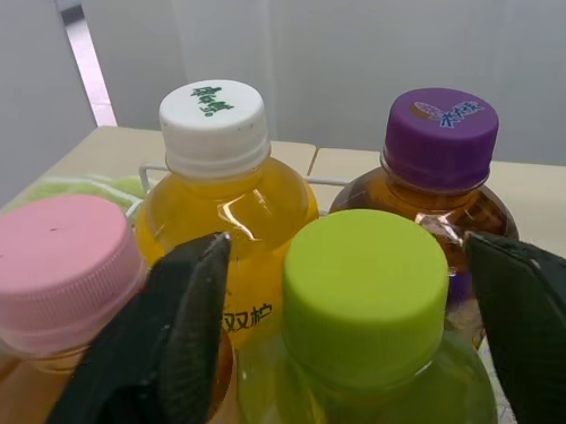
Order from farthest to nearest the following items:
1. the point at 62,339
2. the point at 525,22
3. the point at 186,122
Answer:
the point at 525,22 > the point at 186,122 > the point at 62,339

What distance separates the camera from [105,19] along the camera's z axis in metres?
0.860

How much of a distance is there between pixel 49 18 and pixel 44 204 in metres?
0.902

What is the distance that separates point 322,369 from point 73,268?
52mm

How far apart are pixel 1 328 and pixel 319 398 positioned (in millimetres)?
67

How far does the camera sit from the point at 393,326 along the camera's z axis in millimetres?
70

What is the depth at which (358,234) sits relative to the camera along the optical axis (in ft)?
0.278

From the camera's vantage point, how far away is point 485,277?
95 mm

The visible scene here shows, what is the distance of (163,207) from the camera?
14.8 centimetres

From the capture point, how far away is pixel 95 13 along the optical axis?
857 mm

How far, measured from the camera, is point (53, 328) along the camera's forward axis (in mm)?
92

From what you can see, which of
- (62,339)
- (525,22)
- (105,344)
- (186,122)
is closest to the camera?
(105,344)

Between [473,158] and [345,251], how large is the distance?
58 mm

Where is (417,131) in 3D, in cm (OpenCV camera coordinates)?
(3.6, -2.1, 11.6)

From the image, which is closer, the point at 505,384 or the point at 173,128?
the point at 505,384

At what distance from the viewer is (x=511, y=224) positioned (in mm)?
139

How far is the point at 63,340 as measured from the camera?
9.5cm

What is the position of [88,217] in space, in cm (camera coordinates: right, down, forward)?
(-4.3, 0.1, 10.1)

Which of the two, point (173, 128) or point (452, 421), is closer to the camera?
point (452, 421)

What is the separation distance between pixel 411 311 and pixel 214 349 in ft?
0.145

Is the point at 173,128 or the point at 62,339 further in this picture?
the point at 173,128

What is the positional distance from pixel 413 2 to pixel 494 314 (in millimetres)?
848

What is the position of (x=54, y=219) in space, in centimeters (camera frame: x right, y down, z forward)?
(-5.1, 0.2, 10.2)
